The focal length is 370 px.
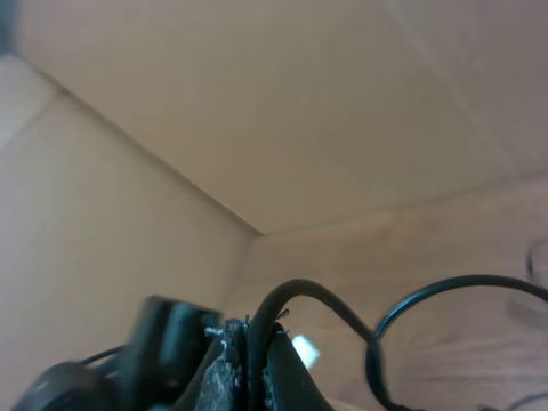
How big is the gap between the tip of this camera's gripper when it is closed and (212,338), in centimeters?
23.1

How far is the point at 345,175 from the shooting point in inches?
28.89

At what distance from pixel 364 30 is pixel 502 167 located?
0.31m

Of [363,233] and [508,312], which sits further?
[363,233]

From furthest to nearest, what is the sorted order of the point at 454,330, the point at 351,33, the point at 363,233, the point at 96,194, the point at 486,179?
the point at 96,194 > the point at 363,233 > the point at 486,179 > the point at 454,330 > the point at 351,33

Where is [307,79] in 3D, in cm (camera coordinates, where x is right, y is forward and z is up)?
(5.1, 57.0, 19.4)

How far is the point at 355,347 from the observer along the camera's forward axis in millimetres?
638

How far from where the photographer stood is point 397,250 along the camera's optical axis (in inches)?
26.88

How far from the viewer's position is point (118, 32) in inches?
24.66

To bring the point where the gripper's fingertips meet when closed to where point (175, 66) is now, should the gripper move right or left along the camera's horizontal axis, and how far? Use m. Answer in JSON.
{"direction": "left", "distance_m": 0.171}

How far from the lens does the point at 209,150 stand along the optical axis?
82.4 centimetres

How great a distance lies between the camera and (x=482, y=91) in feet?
1.61

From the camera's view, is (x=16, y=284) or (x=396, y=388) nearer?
(x=396, y=388)

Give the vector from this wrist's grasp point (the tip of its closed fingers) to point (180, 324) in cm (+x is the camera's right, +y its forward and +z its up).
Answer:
(-7.3, 20.7, -6.4)

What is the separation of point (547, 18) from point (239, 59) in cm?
39.3

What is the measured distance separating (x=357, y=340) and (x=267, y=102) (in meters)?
0.44

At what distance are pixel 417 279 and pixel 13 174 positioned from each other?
91.2cm

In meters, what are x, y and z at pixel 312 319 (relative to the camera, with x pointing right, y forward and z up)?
(0.077, 0.756, -0.230)

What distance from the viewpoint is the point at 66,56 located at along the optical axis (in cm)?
72.8

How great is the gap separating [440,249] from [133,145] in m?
0.83

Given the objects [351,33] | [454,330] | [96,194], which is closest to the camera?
[351,33]

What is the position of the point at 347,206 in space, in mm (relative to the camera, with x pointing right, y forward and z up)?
(161, 820, -1)

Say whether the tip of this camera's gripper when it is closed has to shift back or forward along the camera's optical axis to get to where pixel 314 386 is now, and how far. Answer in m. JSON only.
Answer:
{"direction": "back", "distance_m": 0.033}

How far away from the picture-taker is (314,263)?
2.787ft

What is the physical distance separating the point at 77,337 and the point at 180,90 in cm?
62.2

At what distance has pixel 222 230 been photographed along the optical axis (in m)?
1.14
